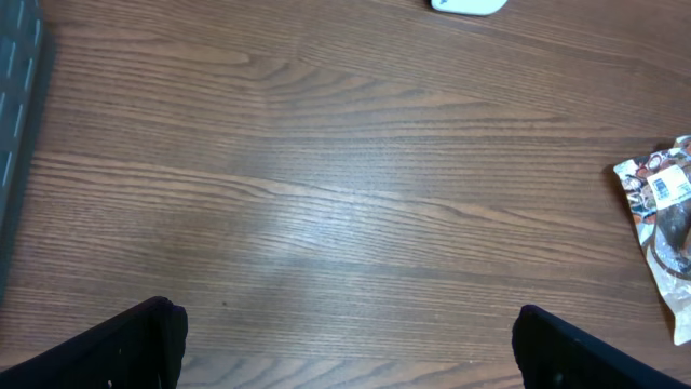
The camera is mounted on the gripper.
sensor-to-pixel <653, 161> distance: 40.3 centimeters
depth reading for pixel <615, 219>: 41.7 centimeters
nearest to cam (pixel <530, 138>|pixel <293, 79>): pixel <293, 79>
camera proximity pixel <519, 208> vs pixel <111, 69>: pixel <111, 69>
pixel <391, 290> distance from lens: 34.6 centimeters
